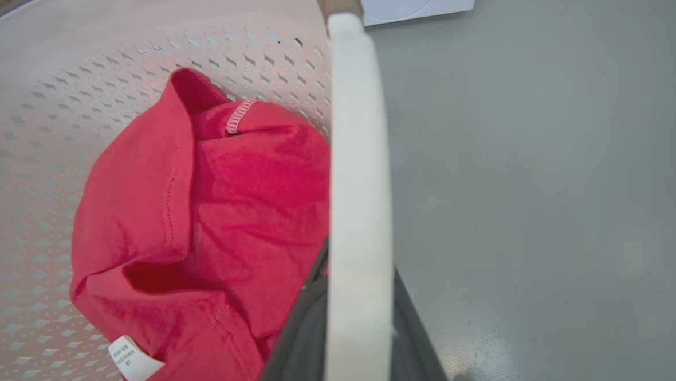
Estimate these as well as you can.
Which object has the greater depth, the spot at [206, 16] or the spot at [166, 112]?
=> spot at [166, 112]
Guess how far the spot at [121, 163] is from the lens. (Unit: centimeters) Digits only.
=> 16.3
How far back from the lens is the spot at [220, 54] (centimeters)? Digits only.
=> 14.8
I'd like the distance from the camera to the spot at [173, 39]. (Unit: centimeters) Digits only.
=> 14.4
